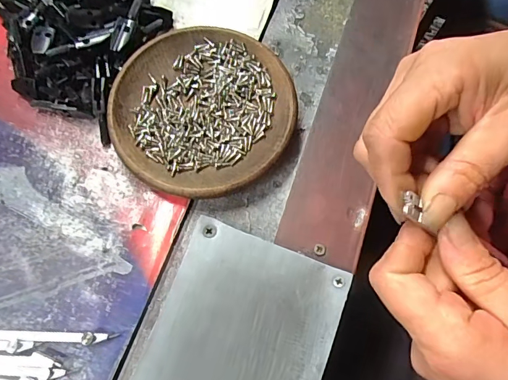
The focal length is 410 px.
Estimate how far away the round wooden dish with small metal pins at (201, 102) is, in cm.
26.1
